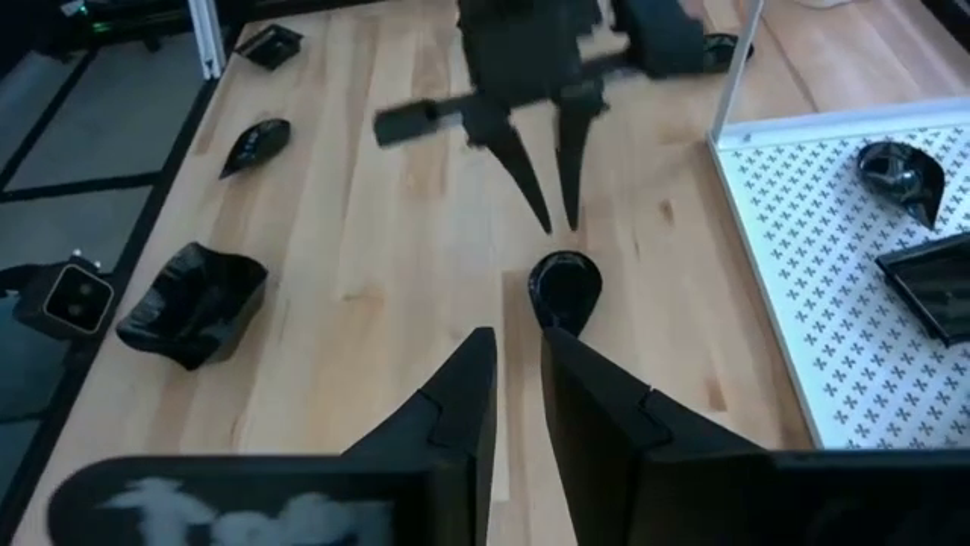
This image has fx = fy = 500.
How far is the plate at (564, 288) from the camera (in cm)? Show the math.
Real span: about 4.9 cm
Opposite edges: (528, 282), (598, 299)
Apparent span = sqrt((598 - 528)^2 + (299 - 282)^2) = 72 px
Depth = focal length * real span / apparent span = 500 * 4.9 / 72 = 34.0 cm
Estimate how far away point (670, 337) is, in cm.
31.8
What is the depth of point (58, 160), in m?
2.09
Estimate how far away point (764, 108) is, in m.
0.42
